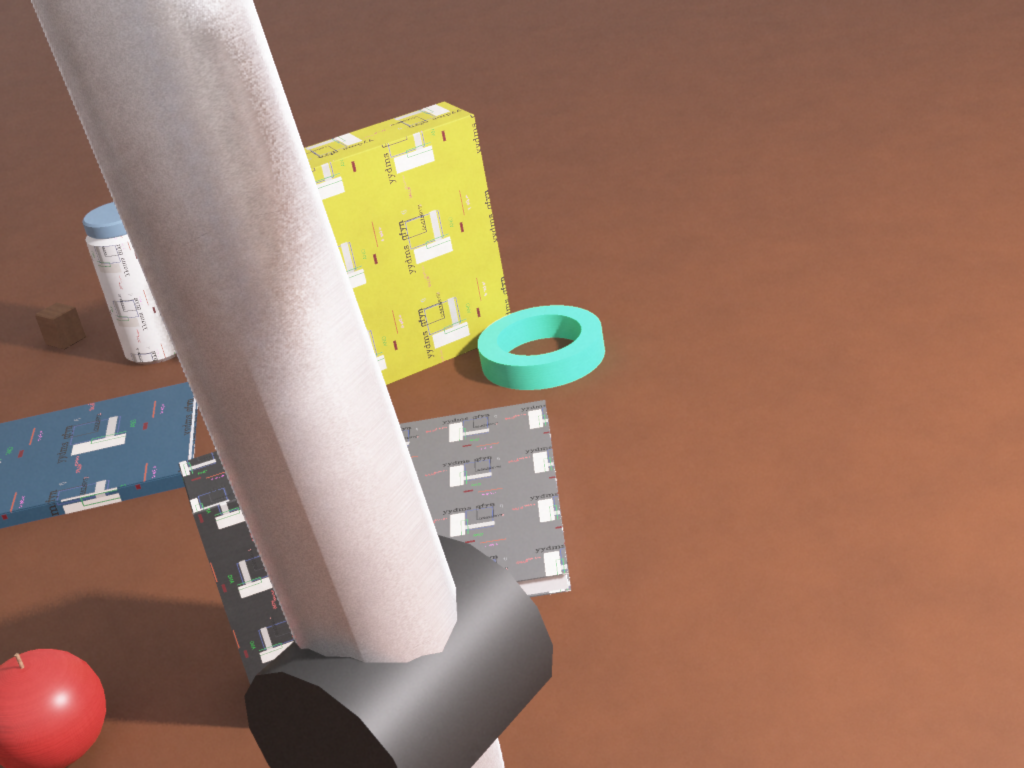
Q1. What's the depth to the box near <414, 234>?
A1. 1200 mm from the camera.

Q2. Quick one: depth of the spot at <320, 501>?
A2. That's 572 mm.

Q3. nearer the camera? the spot at <524, 678> or the spot at <259, 570>
A3. the spot at <524, 678>

Q4. How far away does the spot at <277, 609> sit from the point where this was shot?
A4. About 839 mm.

Q5. Is the spot at <537, 488> nearer the camera than the spot at <351, 618>, or is it the reverse?
A5. Going with the spot at <351, 618>.

Q6. Could you estimate how far the spot at <362, 255> is from the camera?
A6. It's 1183 mm away.

Q7. Please estimate how far the spot at <351, 618> lies from the spot at <320, 501>.
A7. About 58 mm.

